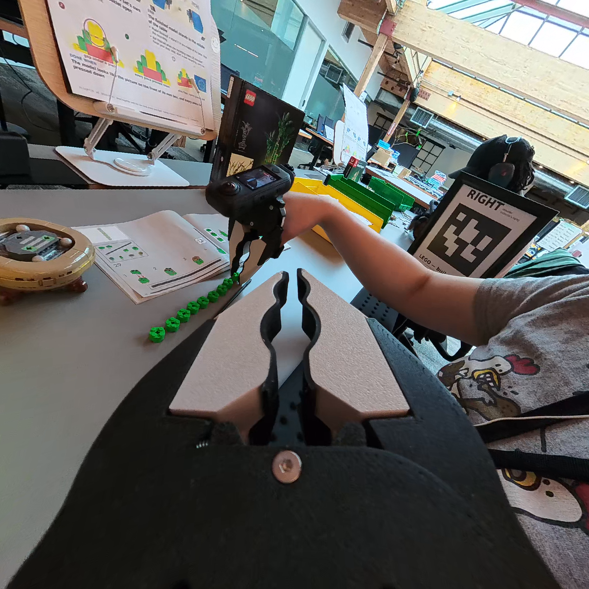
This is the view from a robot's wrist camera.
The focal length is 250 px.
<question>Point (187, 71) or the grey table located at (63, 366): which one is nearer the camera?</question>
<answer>grey table located at (63, 366)</answer>
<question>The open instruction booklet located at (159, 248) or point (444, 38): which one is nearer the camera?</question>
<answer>open instruction booklet located at (159, 248)</answer>
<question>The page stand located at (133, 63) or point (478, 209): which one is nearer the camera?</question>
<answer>page stand located at (133, 63)</answer>
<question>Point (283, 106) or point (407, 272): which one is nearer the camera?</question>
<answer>point (407, 272)</answer>
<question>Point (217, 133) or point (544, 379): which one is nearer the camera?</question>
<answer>point (544, 379)</answer>
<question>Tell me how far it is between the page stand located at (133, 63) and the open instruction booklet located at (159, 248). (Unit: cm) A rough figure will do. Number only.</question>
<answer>33</answer>
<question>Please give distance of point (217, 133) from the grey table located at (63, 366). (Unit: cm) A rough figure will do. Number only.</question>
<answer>60</answer>
